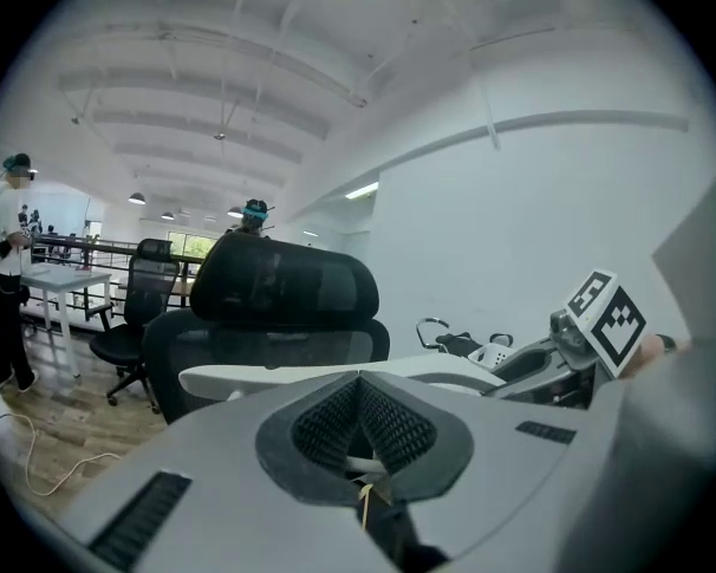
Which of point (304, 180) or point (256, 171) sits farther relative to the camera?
point (256, 171)

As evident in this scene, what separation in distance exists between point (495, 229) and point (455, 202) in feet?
1.000

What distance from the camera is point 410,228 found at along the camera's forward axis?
1195mm

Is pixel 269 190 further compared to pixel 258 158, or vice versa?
pixel 269 190

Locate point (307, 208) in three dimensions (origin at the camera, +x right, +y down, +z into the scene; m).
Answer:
(-0.893, -1.388, 2.966)

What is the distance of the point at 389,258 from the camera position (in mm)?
1325

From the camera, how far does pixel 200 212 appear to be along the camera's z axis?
14.964 ft

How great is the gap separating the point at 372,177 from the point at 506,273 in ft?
4.987

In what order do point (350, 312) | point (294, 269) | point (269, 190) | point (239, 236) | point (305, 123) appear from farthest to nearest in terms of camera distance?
point (269, 190) > point (305, 123) > point (350, 312) > point (294, 269) > point (239, 236)

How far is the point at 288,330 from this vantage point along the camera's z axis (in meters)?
0.341

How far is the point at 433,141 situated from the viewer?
3.307ft

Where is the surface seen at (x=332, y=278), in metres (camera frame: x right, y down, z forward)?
(-0.053, -0.017, 0.369)

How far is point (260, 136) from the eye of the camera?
2823 mm

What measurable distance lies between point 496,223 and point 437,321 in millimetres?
619

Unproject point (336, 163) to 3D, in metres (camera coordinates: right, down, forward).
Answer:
(-0.303, -1.709, 2.182)

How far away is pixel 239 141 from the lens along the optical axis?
9.008 ft

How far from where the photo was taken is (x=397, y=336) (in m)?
1.185

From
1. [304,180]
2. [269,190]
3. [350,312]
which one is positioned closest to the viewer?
[350,312]

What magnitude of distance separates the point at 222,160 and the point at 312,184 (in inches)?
121.89

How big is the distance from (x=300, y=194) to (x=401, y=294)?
316.1 cm

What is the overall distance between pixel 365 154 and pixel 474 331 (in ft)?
6.265

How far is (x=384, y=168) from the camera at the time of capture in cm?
145.4

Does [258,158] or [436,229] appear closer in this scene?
[436,229]
